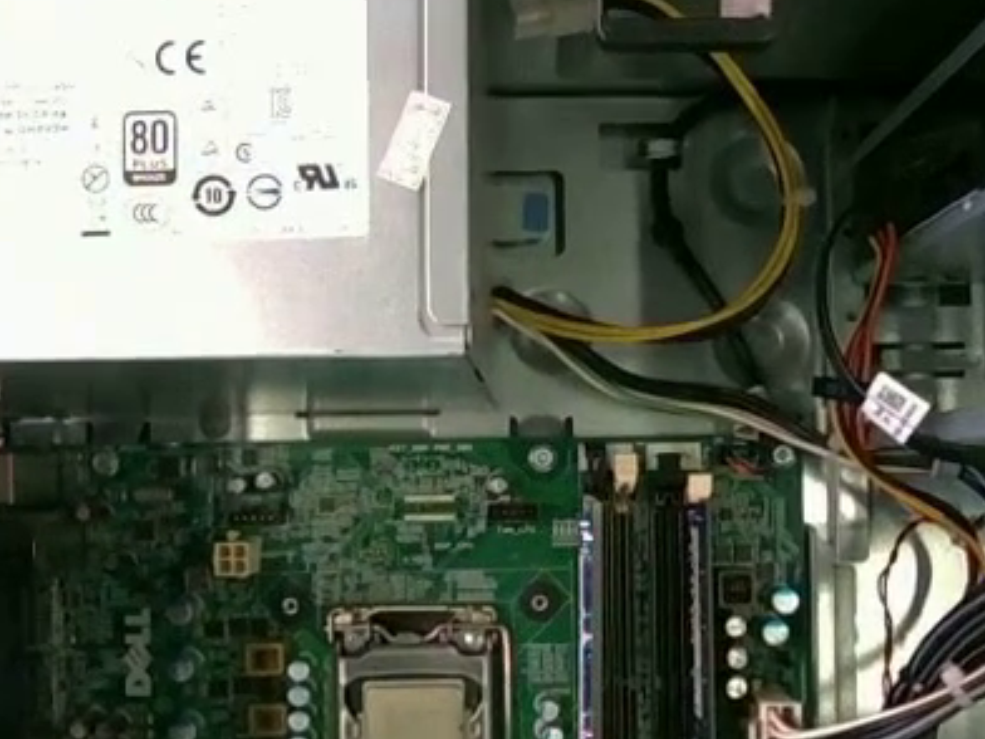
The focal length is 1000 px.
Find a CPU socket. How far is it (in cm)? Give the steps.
Location: (418, 669)
Edges: (342, 720), (496, 720)
Apparent size = 496 − 342 = 154 px
Real size ≈ 4.5 cm
Distance = focal length × real size ÷ apparent size = 1000 × 4.5 ÷ 154 = 29.2 cm
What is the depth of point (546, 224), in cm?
31.1
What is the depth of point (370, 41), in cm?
16.0
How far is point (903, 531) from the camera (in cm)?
31.3
